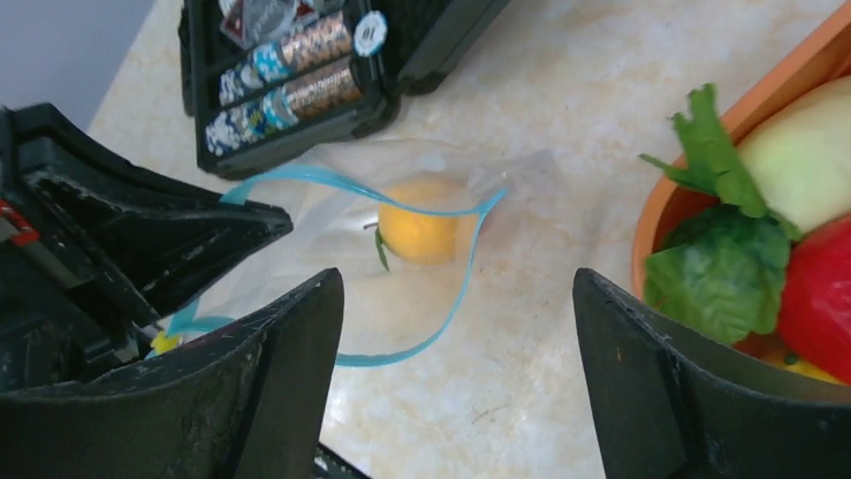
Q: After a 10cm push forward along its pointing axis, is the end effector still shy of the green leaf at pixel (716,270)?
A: No.
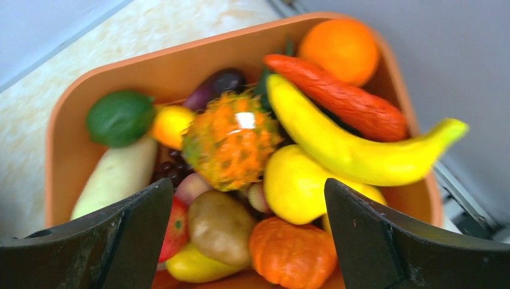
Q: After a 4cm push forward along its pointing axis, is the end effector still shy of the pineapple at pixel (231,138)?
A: Yes.
